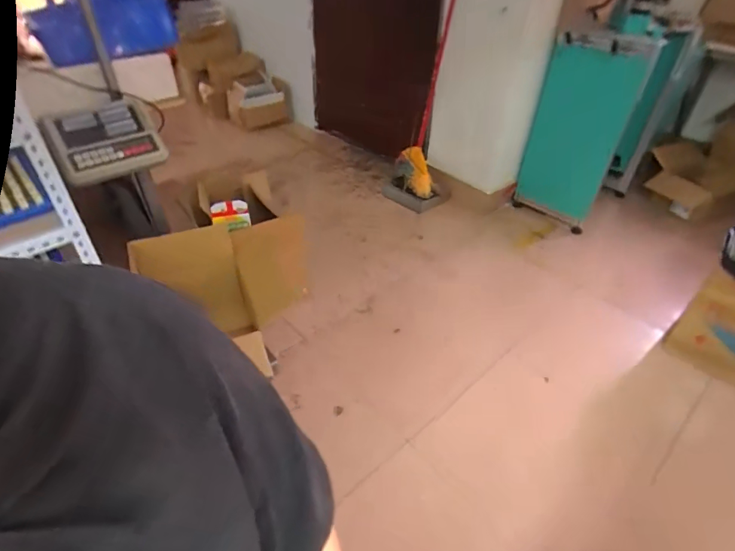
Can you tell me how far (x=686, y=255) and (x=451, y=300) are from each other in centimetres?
88.2

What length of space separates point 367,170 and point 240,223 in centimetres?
103.0

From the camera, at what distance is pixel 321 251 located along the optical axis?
186.5cm

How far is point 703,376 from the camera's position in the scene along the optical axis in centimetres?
133.0

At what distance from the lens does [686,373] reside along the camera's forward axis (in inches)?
52.35

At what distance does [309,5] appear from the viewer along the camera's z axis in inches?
84.39

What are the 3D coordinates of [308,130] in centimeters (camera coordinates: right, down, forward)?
(-35.7, -88.5, 258.5)

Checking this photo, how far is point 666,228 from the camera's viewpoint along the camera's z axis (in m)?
1.741

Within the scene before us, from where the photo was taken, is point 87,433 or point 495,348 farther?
point 495,348

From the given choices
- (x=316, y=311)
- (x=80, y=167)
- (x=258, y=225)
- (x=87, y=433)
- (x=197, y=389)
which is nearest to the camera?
(x=87, y=433)

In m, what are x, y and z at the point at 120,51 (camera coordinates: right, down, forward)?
(-0.632, -0.575, 1.085)

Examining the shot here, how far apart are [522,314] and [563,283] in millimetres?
293

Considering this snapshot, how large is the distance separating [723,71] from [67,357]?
2523 millimetres

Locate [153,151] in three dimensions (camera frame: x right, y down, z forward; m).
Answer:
(-0.541, -0.314, 1.072)

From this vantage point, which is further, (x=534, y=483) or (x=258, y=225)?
(x=258, y=225)

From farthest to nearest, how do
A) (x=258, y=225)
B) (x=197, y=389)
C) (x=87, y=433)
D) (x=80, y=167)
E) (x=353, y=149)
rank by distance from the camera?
(x=353, y=149)
(x=258, y=225)
(x=80, y=167)
(x=197, y=389)
(x=87, y=433)

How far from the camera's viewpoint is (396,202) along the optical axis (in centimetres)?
200.8

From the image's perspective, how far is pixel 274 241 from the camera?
4.179 feet

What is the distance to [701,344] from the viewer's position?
130.4 centimetres

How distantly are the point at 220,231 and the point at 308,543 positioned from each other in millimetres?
1070

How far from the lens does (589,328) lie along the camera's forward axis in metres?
1.447

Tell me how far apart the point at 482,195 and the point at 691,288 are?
35.70 inches
